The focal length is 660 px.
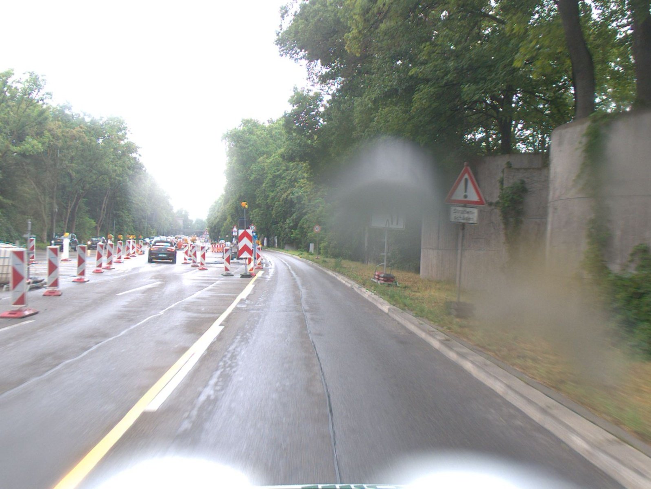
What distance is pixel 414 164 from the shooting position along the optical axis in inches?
874

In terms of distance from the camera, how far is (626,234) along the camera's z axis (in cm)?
1217

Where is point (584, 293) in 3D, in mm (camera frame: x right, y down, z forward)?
(4904, 887, 12486)

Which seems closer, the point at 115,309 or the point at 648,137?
the point at 648,137

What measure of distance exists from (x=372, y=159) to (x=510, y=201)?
23.2ft

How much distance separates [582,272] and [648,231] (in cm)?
146

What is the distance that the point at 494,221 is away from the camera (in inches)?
854

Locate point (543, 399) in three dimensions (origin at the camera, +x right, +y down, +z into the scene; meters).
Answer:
(2.01, 1.36, 6.06)

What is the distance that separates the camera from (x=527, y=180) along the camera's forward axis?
805 inches

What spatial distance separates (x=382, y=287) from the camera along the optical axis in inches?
763

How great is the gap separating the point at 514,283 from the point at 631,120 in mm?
9004

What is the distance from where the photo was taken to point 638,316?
29.4ft

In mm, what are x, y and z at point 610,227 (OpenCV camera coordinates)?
(5347, -311, 12384)

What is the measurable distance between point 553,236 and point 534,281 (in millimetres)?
6437

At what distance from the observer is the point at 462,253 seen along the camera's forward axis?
76.8 feet

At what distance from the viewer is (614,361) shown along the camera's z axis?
308 inches

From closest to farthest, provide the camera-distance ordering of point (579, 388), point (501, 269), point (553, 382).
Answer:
1. point (579, 388)
2. point (553, 382)
3. point (501, 269)

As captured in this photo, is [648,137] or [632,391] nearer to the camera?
[632,391]

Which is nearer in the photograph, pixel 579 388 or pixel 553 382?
pixel 579 388

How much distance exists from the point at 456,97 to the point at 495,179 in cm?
430

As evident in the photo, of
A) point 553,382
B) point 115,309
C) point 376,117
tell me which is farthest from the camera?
point 376,117

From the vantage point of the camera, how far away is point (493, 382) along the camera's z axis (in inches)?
288

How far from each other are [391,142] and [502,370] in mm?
16092
